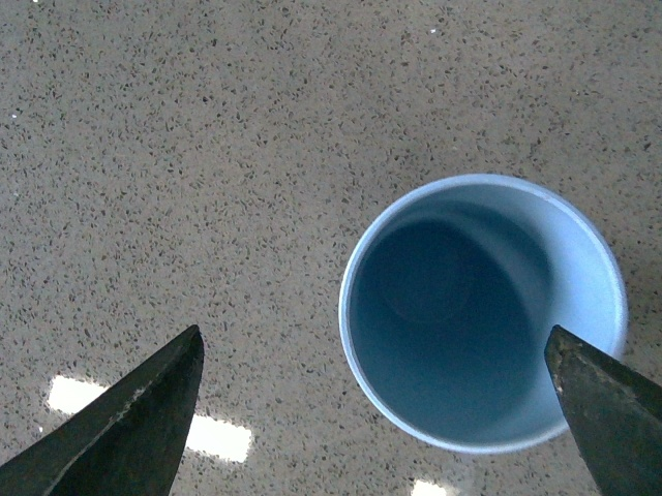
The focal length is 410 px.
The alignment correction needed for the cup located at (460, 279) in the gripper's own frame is 59 mm right and 49 mm down.
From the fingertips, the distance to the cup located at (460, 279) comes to 126 mm.
